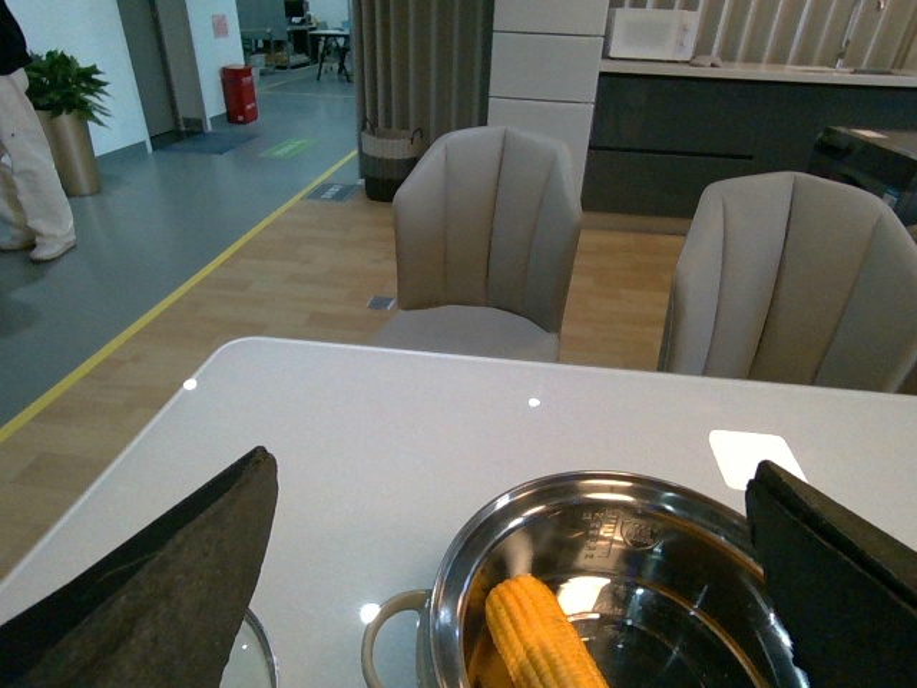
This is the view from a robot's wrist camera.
Query: Check the distance from my fingertips to the corn at (543,637).
Result: 28.8cm
Query: From the camera's perspective on the wrist, up or down to point at the pot at (473,574)?
Result: down
Query: What's the remaining forward stroke to the pot at (473,574)?
Result: 15.3cm
